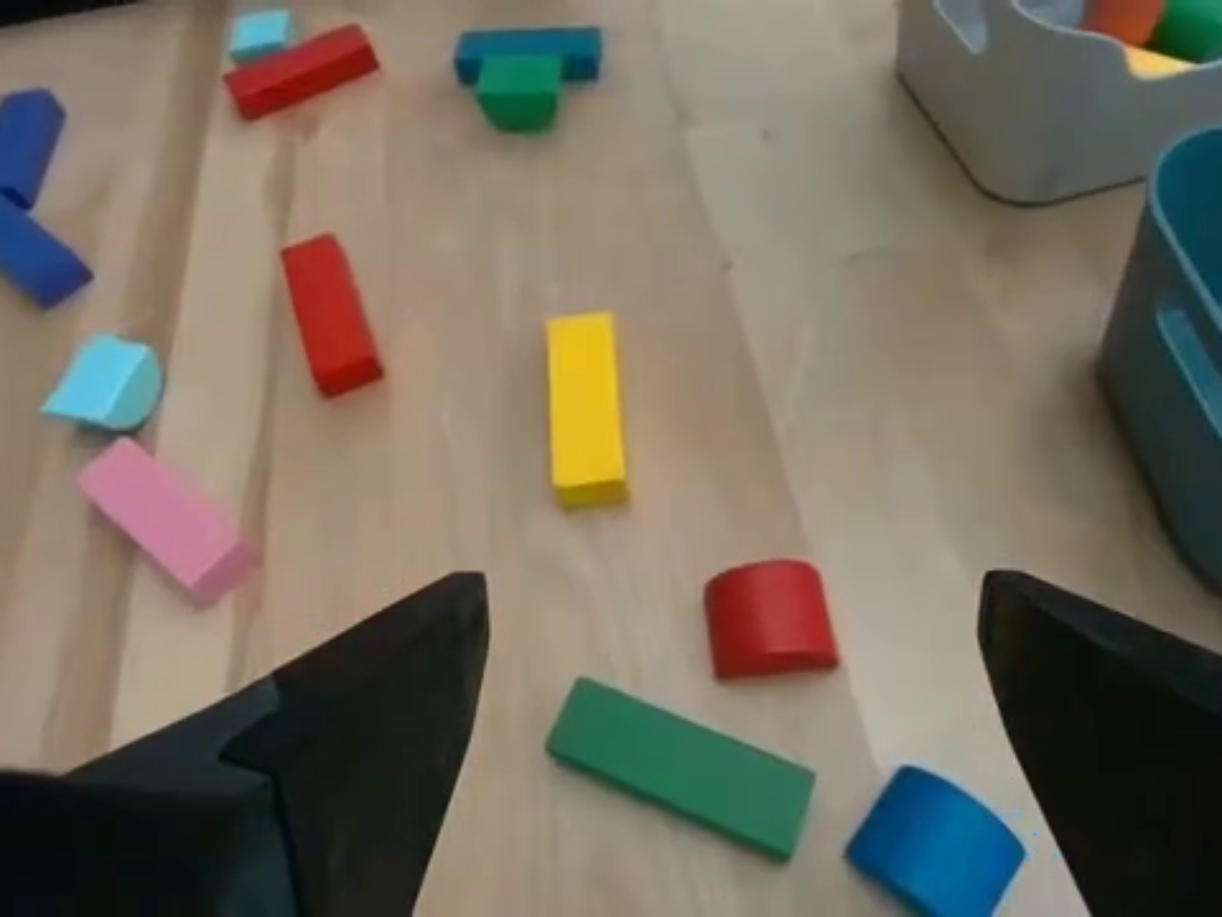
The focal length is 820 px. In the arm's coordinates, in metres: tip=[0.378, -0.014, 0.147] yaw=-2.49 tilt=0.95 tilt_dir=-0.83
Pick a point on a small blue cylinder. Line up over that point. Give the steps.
Small blue cylinder: at (935, 836)
Going straight down, the gripper lands at: (752, 805)
Gap right in the picture ≈ 0.047 m
Gap up in the picture ≈ -0.009 m
Picture right, in the arm's axes = (cos(yaw), sin(yaw)) = (cos(-2.49), sin(-2.49)) = (-0.795, -0.606)
Picture up, in the arm's axes = (-sin(yaw), cos(yaw)) = (0.606, -0.795)
Move = gap right · picture right + gap up · picture up = 0.047 · (-0.795, -0.606) + (-0.009) · (0.606, -0.795) = (-0.043, -0.021) m
New position = tip + move = (0.378, -0.014) + (-0.043, -0.021) = (0.335, -0.035) m
Distance to move = √((-0.043)² + (-0.021)²) = 0.048 m
Lined up to begin with (within 0.02 m)? 0.048 ≥ 0.02, so no
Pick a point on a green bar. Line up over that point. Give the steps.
Green bar: at (678, 762)
Going straight down, the gripper lands at: (752, 805)
Gap right in the picture ≈ -0.019 m
Gap up in the picture ≈ 0.012 m
Picture right, in the arm's axes = (cos(yaw), sin(yaw)) = (cos(-2.49), sin(-2.49)) = (-0.795, -0.606)
Picture up, in the arm's axes = (-sin(yaw), cos(yaw)) = (0.606, -0.795)
Move = gap right · picture right + gap up · picture up = -0.019 · (-0.795, -0.606) + 0.012 · (0.606, -0.795) = (0.022, 0.002) m
New position = tip + move = (0.378, -0.014) + (0.022, 0.002) = (0.400, -0.012) m
Distance to move = √(0.022² + 0.002²) = 0.022 m
Lined up to begin with (within 0.02 m)? 0.022 ≥ 0.02, so no
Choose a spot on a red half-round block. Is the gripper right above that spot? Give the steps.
Red half-round block: at (772, 620)
Going straight down, the gripper lands at: (752, 805)
Gap right in the picture ≈ 0.010 m
Gap up in the picture ≈ 0.049 m
Picture right, in the arm's axes = (cos(yaw), sin(yaw)) = (cos(-2.49), sin(-2.49)) = (-0.795, -0.606)
Picture up, in the arm's axes = (-sin(yaw), cos(yaw)) = (0.606, -0.795)
Move = gap right · picture right + gap up · picture up = 0.010 · (-0.795, -0.606) + 0.049 · (0.606, -0.795) = (0.022, -0.045) m
New position = tip + move = (0.378, -0.014) + (0.022, -0.045) = (0.400, -0.059) m
Distance to move = √(0.022² + (-0.045)²) = 0.050 m
Lined up (within 0.02 m)? 0.050 ≥ 0.02, so no
